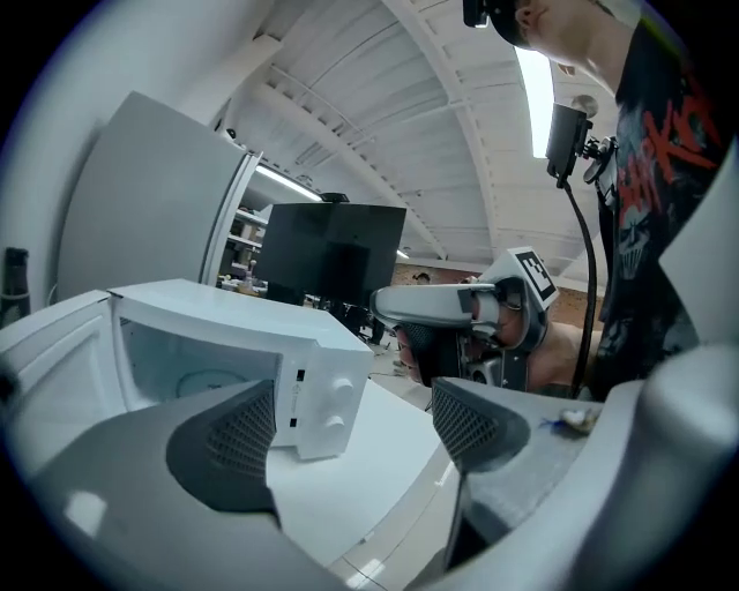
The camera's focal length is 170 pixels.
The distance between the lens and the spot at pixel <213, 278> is 47.8 centimeters.
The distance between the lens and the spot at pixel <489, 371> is 12.9 centimeters.
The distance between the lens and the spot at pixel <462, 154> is 169.7 centimeters.
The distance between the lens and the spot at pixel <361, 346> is 31.2 centimeters.
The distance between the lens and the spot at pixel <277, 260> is 139.7 centimeters.
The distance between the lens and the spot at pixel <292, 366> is 25.9 centimeters.
